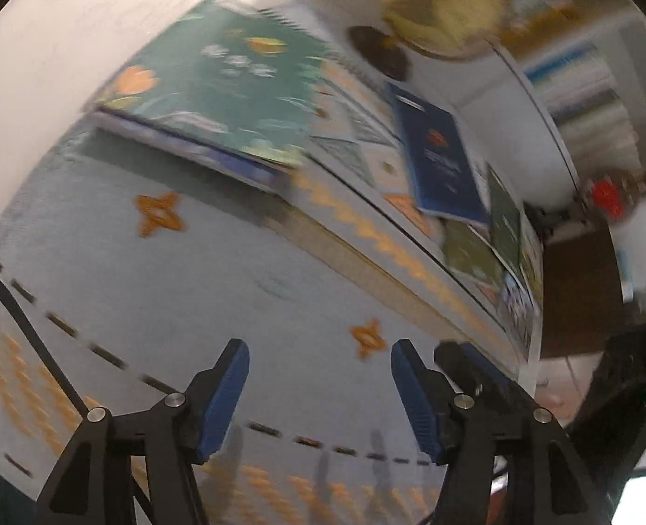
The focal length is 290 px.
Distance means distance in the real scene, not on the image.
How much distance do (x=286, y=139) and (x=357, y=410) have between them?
22.8 centimetres

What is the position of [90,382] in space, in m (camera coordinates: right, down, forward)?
(-0.144, 0.073, 0.122)

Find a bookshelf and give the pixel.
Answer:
(589, 82)

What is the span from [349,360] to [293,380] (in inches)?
2.09

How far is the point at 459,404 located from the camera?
0.07 metres

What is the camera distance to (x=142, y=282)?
6.19 inches

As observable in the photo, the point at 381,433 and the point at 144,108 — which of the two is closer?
the point at 144,108

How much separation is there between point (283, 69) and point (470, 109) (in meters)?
0.48

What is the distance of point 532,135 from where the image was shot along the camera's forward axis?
0.47m

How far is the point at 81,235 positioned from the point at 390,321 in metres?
0.27

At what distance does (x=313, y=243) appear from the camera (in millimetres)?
235

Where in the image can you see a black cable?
[4, 295]

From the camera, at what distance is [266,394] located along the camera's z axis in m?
0.18

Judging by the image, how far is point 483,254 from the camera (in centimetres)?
38.5

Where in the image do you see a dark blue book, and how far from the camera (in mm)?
(440, 165), 366 mm

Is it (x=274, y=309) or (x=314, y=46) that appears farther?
(x=314, y=46)

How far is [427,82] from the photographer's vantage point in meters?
0.47

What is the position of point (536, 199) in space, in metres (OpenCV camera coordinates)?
(0.569, -0.172, 0.591)

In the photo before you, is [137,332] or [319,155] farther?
[319,155]

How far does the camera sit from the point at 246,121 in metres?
0.19
